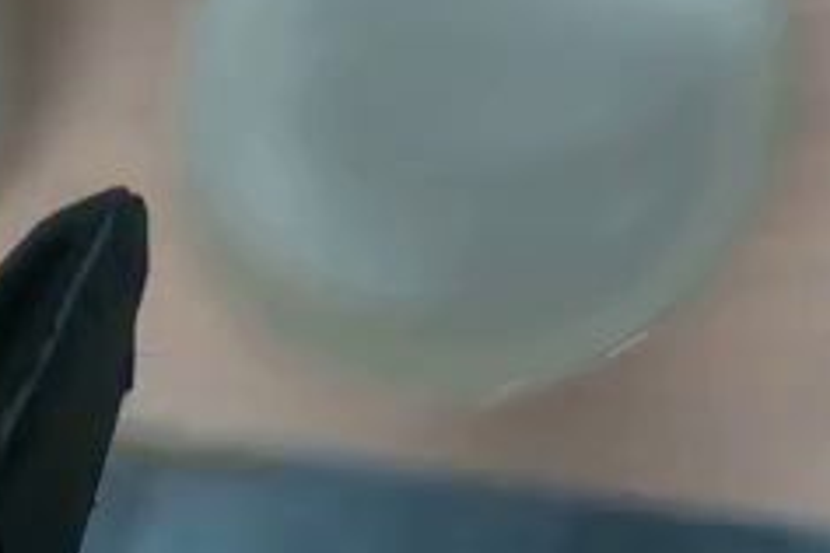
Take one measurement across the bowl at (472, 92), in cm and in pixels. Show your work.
Real span ≈ 15.8 cm
Endpoints: (187, 92), (789, 92)
Span in pixels = 789 - 187 = 602 px
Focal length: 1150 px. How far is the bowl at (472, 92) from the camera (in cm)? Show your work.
Distance from the camera = focal length · real span / span in pixels = 1150 · 15.8 / 602 = 30.2 cm
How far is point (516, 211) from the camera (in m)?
0.275
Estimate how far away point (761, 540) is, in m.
0.239
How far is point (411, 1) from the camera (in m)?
0.301
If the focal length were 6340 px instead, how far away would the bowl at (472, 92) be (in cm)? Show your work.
Distance from the camera = focal length · real span / span in pixels = 6340 · 15.8 / 602 = 166.4 cm
